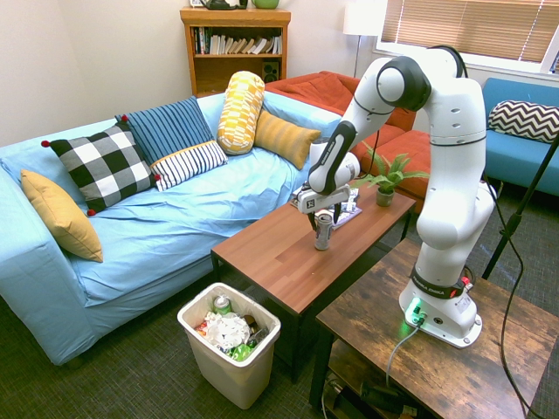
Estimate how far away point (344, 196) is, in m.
1.258
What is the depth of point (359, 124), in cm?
90.0
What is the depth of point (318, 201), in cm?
122.0
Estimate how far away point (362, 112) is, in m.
0.885
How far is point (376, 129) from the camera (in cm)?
91.7
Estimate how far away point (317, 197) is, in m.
1.214
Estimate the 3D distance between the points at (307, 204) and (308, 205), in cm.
0.6
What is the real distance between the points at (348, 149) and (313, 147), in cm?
20.0
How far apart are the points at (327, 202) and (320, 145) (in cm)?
23.1
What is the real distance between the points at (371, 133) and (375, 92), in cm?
11.9
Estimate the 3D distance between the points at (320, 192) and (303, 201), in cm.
15.4
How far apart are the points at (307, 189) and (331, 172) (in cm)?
21.1
